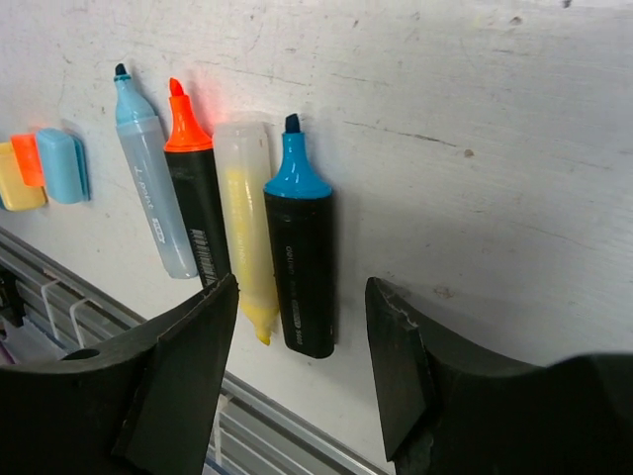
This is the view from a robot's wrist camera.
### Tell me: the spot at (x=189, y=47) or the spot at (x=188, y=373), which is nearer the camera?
The spot at (x=188, y=373) is closer to the camera.

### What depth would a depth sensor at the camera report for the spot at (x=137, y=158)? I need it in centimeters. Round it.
Approximately 18 cm.

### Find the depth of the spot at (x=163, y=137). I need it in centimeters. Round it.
Its depth is about 18 cm.

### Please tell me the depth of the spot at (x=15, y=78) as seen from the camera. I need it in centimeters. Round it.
About 24 cm from the camera.

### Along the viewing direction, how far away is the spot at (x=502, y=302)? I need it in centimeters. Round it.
I'd say 12 cm.

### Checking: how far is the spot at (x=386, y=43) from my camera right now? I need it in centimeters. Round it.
11 cm, roughly.

